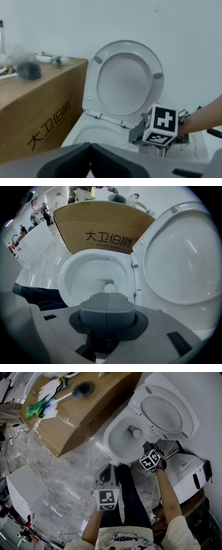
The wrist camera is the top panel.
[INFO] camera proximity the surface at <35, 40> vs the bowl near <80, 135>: bowl near <80, 135>
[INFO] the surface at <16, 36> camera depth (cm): 64.3
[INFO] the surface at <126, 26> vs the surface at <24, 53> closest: surface at <24, 53>
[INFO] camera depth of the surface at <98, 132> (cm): 51.7
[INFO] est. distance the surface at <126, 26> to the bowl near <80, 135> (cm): 69.3
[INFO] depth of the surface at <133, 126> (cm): 49.0
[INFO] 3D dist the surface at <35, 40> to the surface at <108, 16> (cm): 68.8
